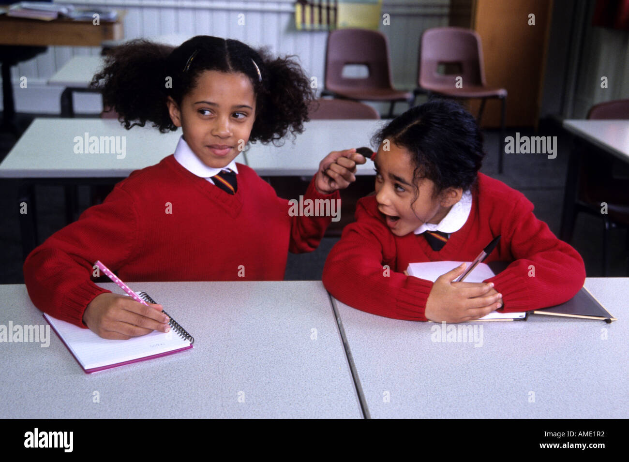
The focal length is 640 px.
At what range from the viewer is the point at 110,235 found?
4.19 ft

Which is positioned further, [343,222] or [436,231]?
[343,222]

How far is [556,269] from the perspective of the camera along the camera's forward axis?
1.20 meters

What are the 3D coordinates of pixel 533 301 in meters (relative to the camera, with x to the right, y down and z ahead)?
(0.39, 0.13, 1.14)

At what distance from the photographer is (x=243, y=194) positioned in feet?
4.94

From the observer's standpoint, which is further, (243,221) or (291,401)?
(243,221)

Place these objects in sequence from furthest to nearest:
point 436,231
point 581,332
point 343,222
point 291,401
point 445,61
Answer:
point 445,61
point 343,222
point 436,231
point 581,332
point 291,401

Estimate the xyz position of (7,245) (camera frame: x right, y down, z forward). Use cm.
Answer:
(-142, 7, 297)

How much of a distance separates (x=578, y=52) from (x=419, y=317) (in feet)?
15.4

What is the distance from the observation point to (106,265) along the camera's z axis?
1.30 meters

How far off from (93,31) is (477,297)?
3.53 meters

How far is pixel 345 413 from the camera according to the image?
0.88 meters

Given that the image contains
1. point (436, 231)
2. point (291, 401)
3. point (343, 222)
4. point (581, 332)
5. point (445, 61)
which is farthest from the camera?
point (445, 61)

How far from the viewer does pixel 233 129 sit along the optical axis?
138cm

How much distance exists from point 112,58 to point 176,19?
12.1 feet

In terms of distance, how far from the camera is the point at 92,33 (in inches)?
155

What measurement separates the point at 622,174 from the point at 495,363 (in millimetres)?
2559

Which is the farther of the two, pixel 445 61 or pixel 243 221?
pixel 445 61

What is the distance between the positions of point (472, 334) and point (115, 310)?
59 cm

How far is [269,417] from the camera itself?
0.87 meters

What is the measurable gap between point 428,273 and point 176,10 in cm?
438

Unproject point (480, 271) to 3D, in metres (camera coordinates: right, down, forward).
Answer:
(0.32, 0.08, 1.25)

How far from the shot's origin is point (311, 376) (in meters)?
0.97
